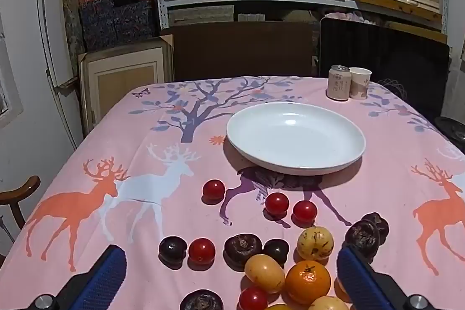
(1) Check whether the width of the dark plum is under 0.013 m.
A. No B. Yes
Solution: A.
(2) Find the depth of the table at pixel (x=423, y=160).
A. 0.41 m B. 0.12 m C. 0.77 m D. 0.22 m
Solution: A.
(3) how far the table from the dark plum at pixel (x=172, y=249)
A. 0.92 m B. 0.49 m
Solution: B.
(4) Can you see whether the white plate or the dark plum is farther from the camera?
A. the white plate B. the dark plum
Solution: A.
